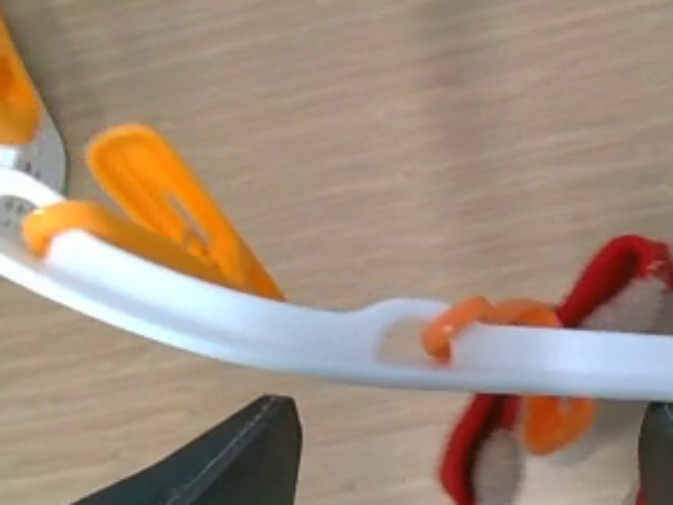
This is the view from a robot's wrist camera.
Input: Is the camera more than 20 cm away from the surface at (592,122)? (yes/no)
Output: Yes.
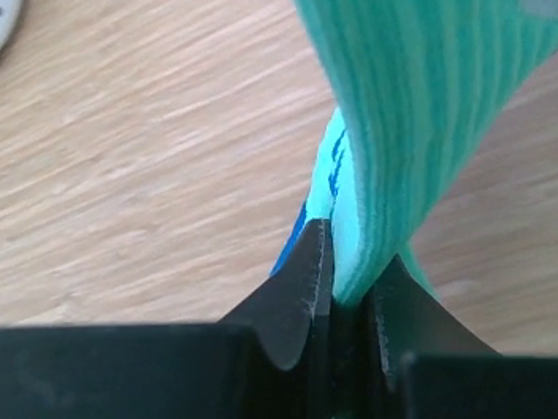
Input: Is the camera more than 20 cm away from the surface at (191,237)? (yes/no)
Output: Yes.
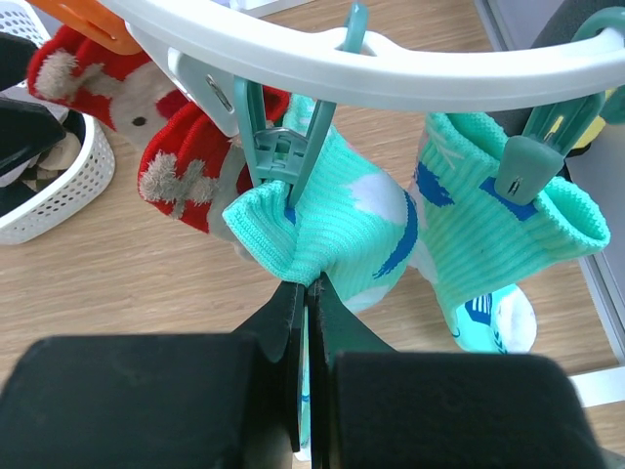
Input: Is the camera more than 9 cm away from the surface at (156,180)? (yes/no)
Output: Yes.
